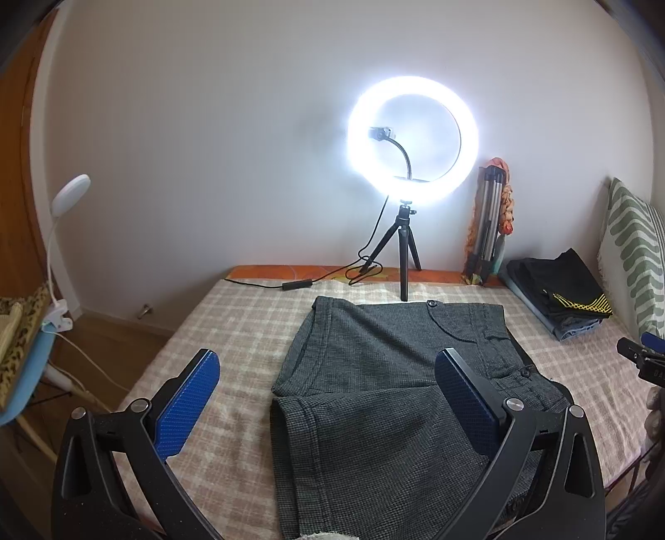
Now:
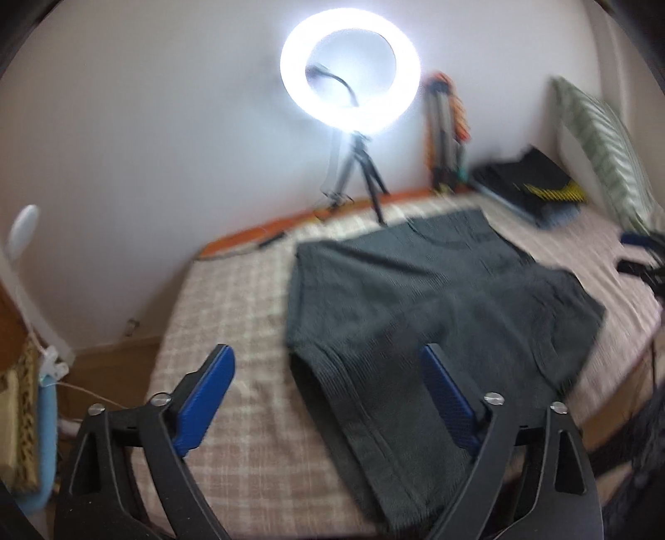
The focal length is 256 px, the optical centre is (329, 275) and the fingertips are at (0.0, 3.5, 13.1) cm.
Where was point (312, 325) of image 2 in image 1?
[303, 379]
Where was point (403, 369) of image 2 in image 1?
[369, 447]
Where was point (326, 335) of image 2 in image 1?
[311, 393]
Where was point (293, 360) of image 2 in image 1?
[273, 406]
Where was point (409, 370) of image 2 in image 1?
[374, 449]
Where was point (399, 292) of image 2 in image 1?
[393, 373]
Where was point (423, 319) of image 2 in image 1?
[405, 405]
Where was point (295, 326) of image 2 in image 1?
[288, 375]
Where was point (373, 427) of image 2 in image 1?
[323, 485]
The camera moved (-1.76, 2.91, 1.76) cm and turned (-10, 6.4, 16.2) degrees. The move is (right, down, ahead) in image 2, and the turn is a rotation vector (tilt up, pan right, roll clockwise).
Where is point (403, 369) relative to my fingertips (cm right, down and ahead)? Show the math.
In image 1: (369, 447)
Lens distortion: too large to triangulate
Depth: about 25.0 cm
Right of the camera: about 7.8 cm
Down from the camera: about 10.0 cm
Offset = (right, down, depth) - fingertips = (7.8, 10.0, 25.0) - (0.0, 3.5, 13.1) = (7.8, 6.5, 11.9) cm
Between the fingers? no
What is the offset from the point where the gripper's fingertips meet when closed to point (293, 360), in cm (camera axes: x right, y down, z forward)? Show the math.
In image 1: (273, 406)
Lens distortion: significant, but it mostly cancels in the depth
Corrected for the turn = (273, 406) rotated by (10, -6.4, -16.2) degrees = (279, 370)
Disparity in x = 279 - 293 = -14 px
Pixels from centre = 279 - 329 = -50 px
Depth = (focal length * move right - pixels from centre * move ahead) / disparity = (256 * (-1.76) - (-50) * 1.76) / (-14) = (-450.56 - (-88)) / (-14) = -362.56 / (-14) = 25.9 cm
Right of the camera: about -3.9 cm
Down from the camera: about 9.1 cm
Offset = (right, down, depth) - fingertips = (-3.9, 9.1, 25.9) - (0.0, 3.5, 13.1) = (-3.9, 5.6, 12.8) cm
Between the fingers? no
